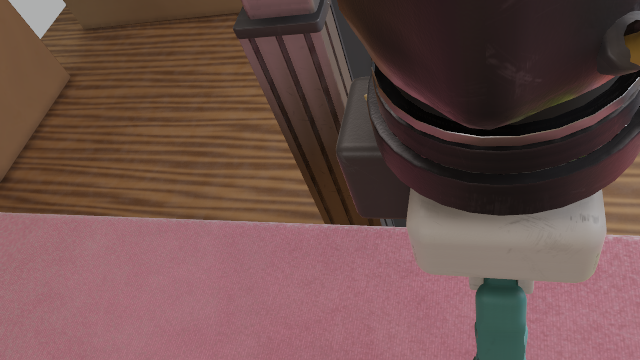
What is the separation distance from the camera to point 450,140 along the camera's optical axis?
115mm

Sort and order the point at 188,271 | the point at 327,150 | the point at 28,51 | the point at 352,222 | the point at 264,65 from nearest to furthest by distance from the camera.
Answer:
the point at 188,271, the point at 264,65, the point at 327,150, the point at 352,222, the point at 28,51

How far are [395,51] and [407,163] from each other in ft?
0.104

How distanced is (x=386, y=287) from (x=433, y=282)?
4.7cm

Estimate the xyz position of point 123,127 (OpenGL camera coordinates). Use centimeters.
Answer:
(-75.9, 20.3, -206.3)

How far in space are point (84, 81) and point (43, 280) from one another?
74.33 inches

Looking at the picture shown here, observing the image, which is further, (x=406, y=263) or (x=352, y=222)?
(x=352, y=222)

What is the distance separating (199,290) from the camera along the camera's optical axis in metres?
0.595

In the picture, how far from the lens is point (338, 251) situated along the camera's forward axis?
0.578 metres

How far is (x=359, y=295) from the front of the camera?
54.1 cm

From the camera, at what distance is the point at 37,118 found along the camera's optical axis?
86.78 inches

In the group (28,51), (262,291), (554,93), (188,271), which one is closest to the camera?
(554,93)

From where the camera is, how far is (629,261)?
0.491 meters

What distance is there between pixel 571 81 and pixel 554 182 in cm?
2.6

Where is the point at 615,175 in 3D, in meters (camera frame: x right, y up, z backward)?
(0.067, 0.001, -0.121)

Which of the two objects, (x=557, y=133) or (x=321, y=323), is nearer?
(x=557, y=133)

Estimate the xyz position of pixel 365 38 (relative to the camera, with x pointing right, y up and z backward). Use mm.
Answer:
(10, 31, -116)

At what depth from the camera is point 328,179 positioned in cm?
84.3

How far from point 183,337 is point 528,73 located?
1.769 ft

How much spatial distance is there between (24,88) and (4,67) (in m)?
0.113

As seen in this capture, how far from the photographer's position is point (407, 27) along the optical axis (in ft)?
0.316

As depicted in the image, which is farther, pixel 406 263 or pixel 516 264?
pixel 406 263

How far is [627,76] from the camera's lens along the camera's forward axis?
11.5cm
